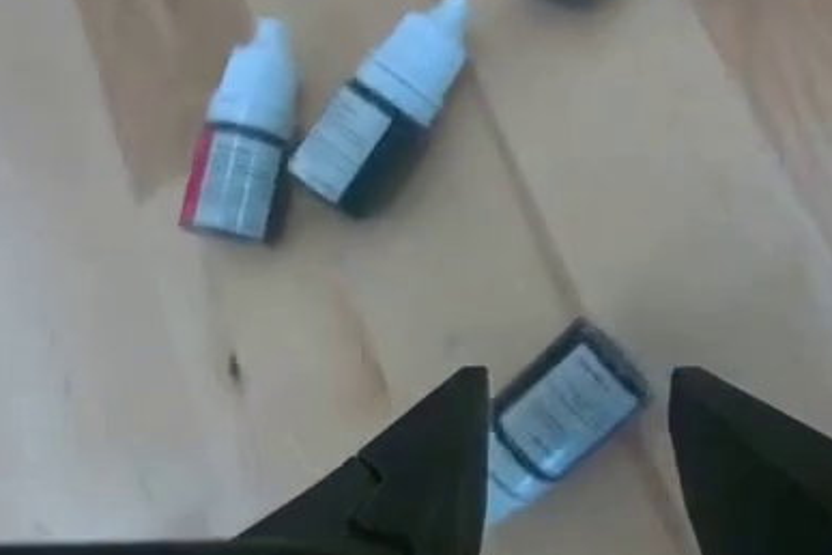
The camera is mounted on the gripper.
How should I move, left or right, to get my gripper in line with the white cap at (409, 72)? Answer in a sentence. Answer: To line up with the white cap at (409, 72), the gripper must shift left.
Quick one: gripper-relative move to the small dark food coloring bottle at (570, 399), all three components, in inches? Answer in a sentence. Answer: In gripper coordinates, the offset from the fingertips to the small dark food coloring bottle at (570, 399) is 0.0 inches left, 0.2 inches down and 0.2 inches forward.
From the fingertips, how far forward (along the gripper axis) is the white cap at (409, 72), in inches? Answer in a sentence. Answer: Depth-wise, along the approach, the white cap at (409, 72) lies in front of the fingers by 1.7 inches.
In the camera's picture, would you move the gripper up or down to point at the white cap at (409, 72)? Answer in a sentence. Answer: In image space, the end effector points at the white cap at (409, 72) after moving up.
